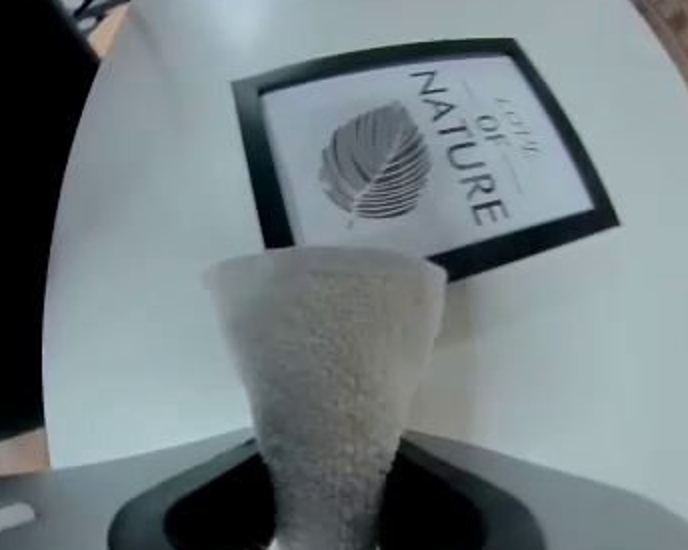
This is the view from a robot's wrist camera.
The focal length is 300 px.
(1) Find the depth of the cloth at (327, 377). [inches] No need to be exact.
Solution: About 3 inches.
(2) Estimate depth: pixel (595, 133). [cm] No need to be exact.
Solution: About 16 centimetres.
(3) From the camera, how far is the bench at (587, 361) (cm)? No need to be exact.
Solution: About 13 centimetres.
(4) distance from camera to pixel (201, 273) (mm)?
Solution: About 138 millimetres.
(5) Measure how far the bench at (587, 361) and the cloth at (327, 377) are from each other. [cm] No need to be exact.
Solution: About 14 centimetres.
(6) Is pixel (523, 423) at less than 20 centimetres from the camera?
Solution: Yes.
